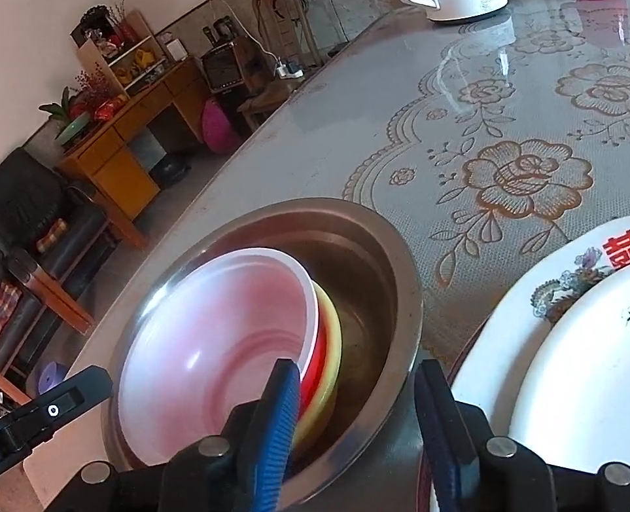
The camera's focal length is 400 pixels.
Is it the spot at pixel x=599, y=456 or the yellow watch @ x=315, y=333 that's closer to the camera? no yellow watch in this image
Give the pixel coordinates of a steel basin. x=385, y=264
Locate a larger flowered plate and estimate the distance from the camera (centimetres). x=581, y=277, 13.2 cm
Point to a pink bowl, then give the depth in centimetres. x=215, y=349, 19.6 cm
